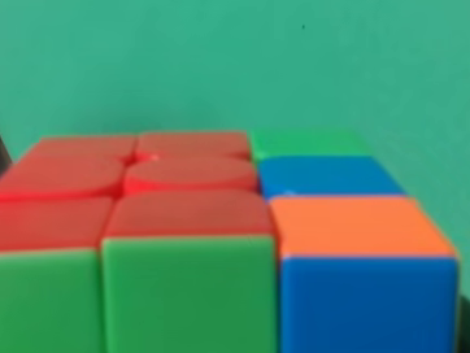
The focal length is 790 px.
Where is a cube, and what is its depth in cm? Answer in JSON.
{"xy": [369, 269], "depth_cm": 8.0}
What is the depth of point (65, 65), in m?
0.428
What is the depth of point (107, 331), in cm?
8.4
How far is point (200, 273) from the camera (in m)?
0.082
